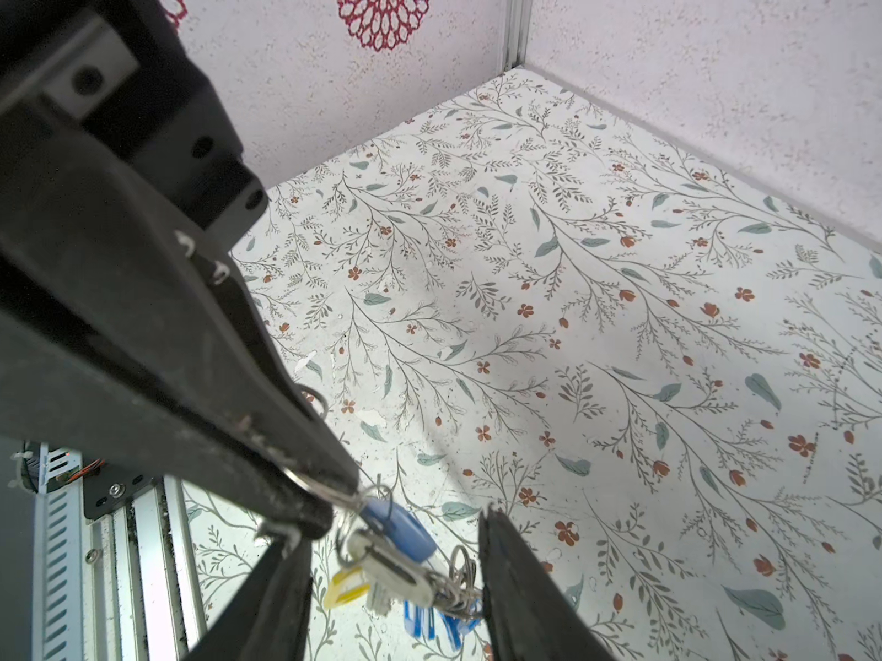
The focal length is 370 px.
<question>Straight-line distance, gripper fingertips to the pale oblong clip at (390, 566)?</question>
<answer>8 millimetres.</answer>
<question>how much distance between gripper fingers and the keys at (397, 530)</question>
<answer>5 millimetres.</answer>
